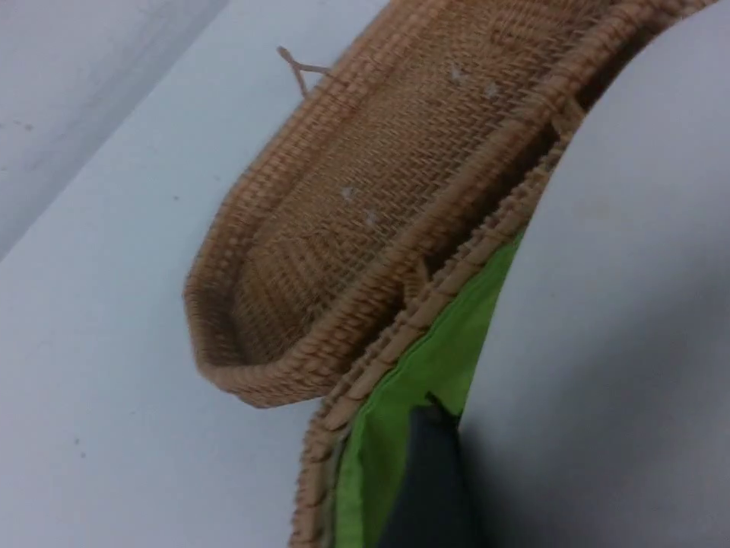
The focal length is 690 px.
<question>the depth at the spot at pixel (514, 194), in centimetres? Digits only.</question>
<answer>23.7</answer>
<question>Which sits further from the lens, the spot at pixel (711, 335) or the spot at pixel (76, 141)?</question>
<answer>spot at pixel (76, 141)</answer>
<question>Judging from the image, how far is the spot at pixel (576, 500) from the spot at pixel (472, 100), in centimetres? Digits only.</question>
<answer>27.6</answer>
